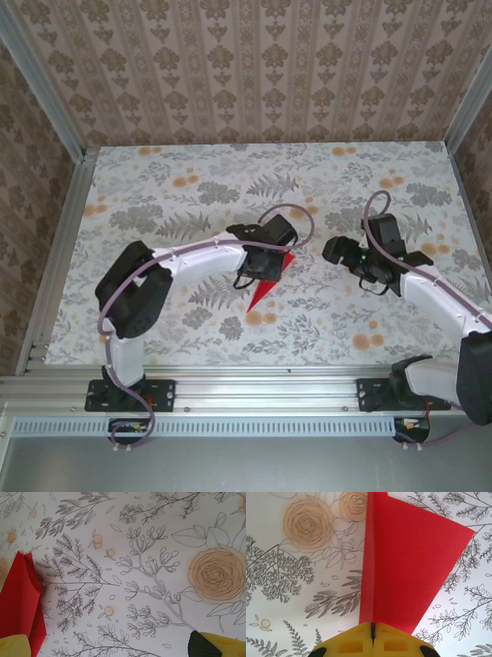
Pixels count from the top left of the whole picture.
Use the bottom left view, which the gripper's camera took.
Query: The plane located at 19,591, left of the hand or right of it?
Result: left
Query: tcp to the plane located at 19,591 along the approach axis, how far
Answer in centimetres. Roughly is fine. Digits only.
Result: 14
